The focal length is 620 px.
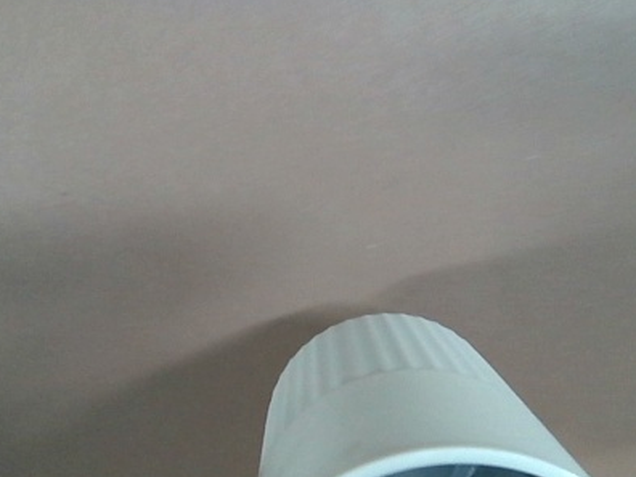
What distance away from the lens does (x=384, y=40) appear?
0.233 meters

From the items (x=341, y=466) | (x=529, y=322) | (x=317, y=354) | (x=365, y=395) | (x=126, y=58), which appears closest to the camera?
(x=341, y=466)

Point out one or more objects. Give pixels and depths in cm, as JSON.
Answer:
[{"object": "light grey cup", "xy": [402, 416], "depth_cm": 12.4}]

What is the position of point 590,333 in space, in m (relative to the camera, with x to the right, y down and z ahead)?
(0.113, 0.040, 0.258)

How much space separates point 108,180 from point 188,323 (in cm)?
6.4

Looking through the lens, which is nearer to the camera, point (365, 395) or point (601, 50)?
point (365, 395)

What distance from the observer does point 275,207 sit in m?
0.242

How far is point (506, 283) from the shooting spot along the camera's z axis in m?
0.253

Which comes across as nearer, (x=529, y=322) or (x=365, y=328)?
(x=365, y=328)

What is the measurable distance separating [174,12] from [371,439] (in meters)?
0.174

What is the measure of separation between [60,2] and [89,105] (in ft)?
0.118

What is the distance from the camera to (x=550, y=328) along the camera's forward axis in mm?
257

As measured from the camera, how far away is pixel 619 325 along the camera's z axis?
0.847 ft

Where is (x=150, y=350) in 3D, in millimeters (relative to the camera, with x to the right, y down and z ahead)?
(-69, 46, 251)

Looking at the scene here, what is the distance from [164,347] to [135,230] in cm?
4.9

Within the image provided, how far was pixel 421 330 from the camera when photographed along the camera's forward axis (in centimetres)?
18.8

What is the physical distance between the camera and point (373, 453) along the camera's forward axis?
112 mm

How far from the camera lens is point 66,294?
24.4 cm
